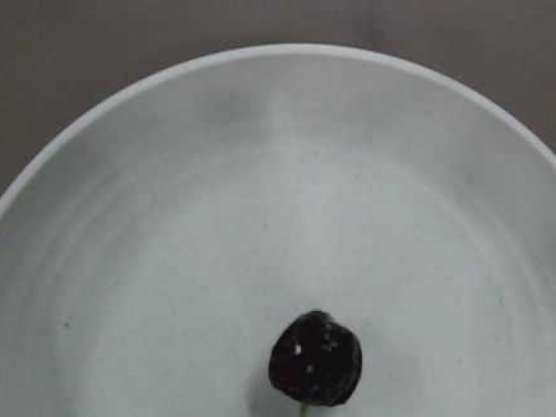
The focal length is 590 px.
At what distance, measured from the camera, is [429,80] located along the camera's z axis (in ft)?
0.541

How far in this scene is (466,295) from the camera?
19.0 centimetres

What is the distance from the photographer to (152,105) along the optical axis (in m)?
0.161

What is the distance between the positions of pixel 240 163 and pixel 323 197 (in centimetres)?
2.8

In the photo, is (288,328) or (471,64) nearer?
(288,328)

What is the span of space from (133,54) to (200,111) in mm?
36

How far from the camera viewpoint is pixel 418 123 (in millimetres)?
176

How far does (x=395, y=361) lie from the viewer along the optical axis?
7.41 inches

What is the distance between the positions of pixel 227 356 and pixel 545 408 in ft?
0.329

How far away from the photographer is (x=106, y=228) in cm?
17.3

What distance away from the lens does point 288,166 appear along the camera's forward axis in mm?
184

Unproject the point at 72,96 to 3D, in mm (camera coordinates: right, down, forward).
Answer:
(-65, -35, 183)

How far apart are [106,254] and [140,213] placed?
0.051 feet

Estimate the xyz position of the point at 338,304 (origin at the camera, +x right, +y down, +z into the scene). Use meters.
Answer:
(0.019, 0.030, 0.186)

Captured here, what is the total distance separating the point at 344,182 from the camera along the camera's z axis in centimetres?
18.6

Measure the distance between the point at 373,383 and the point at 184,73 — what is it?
110 millimetres

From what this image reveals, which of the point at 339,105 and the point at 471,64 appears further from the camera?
the point at 471,64

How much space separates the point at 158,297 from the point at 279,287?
0.122 ft

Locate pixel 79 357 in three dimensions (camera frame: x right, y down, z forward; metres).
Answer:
(-0.058, 0.044, 0.175)

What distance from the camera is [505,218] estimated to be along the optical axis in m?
0.184
